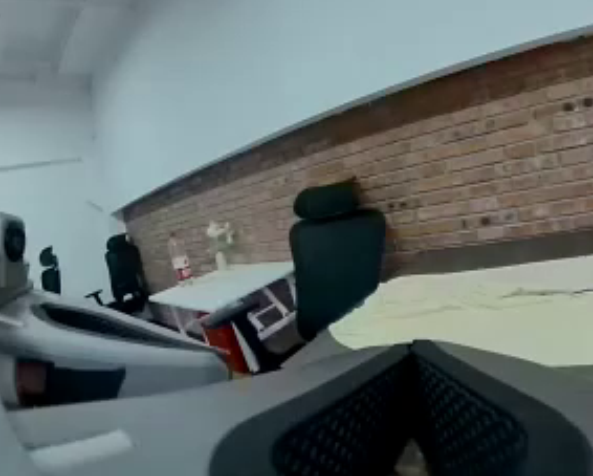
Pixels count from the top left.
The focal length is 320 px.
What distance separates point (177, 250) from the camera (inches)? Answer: 77.2 in
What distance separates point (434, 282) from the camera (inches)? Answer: 34.9 in
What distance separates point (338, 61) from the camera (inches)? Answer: 45.7 in
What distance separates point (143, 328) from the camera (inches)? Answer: 6.9 in
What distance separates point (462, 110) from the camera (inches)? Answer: 38.9 in
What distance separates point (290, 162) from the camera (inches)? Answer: 66.4 in
